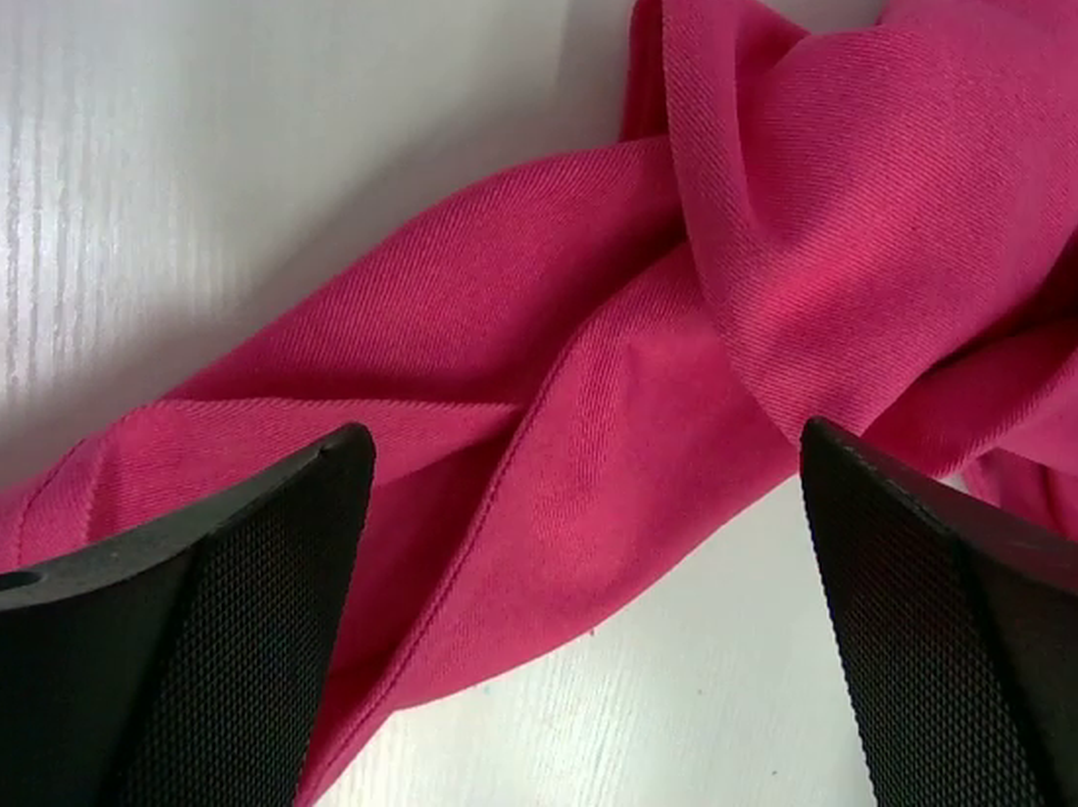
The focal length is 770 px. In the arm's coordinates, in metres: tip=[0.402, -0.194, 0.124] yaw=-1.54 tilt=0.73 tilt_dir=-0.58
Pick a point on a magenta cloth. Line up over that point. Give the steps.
Magenta cloth: pixel (918, 230)
Going straight down, the gripper lands at: (444, 323)
Offset right in the image ~ 0.122 m
Offset up in the image ~ 0.027 m
Image right, in the arm's axes = (cos(yaw), sin(yaw)) = (cos(-1.54), sin(-1.54)) = (0.031, -1.000)
Image up, in the arm's axes = (-sin(yaw), cos(yaw)) = (1.000, 0.031)
Move = offset right * image right + offset up * image up = 0.122 * (0.031, -1.000) + 0.027 * (1.000, 0.031) = (0.031, -0.121) m
New position = tip + move = (0.402, -0.194) + (0.031, -0.121) = (0.433, -0.315) m
Distance to move = sqrt(0.031**2 + (-0.121)**2) = 0.125 m
Already lined up (within 0.02 m)? 0.125 >= 0.02, so no
